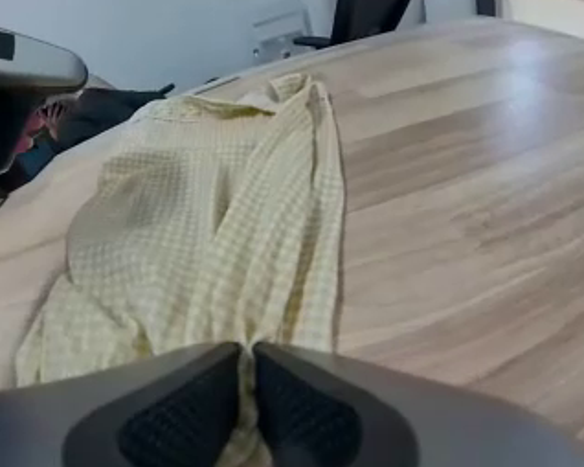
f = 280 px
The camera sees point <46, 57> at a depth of 11 cm.
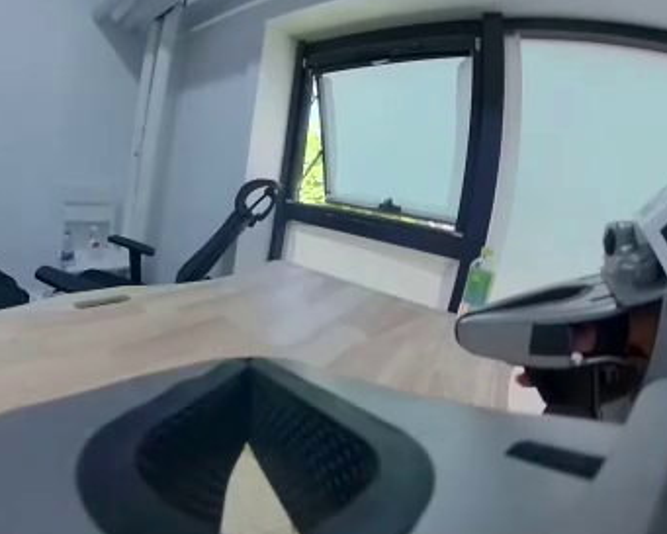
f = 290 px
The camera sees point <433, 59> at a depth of 109 cm.
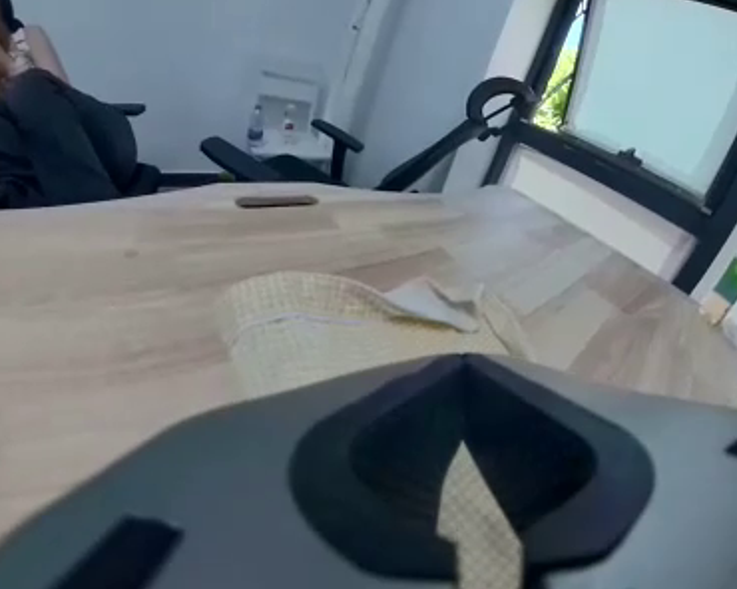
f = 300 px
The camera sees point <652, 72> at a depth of 60 cm.
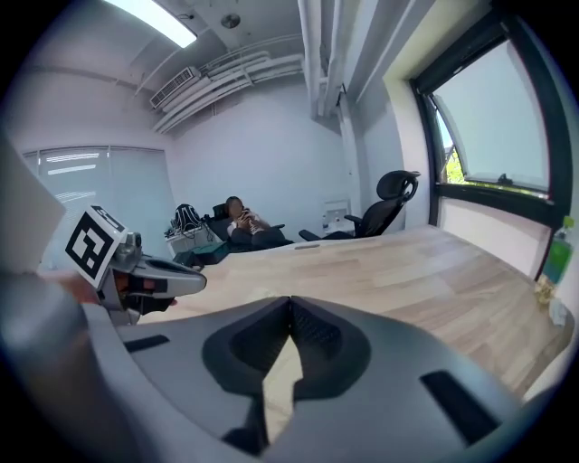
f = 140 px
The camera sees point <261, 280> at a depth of 43 cm.
